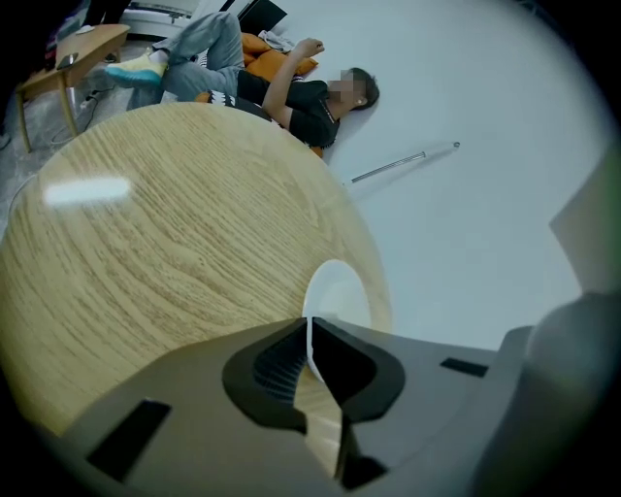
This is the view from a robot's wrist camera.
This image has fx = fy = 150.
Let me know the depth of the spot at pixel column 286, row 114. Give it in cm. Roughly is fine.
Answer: Roughly 42 centimeters.
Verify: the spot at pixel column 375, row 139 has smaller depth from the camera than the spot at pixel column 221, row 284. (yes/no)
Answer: No.
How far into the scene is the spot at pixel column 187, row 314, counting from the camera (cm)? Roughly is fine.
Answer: Roughly 7 centimeters.
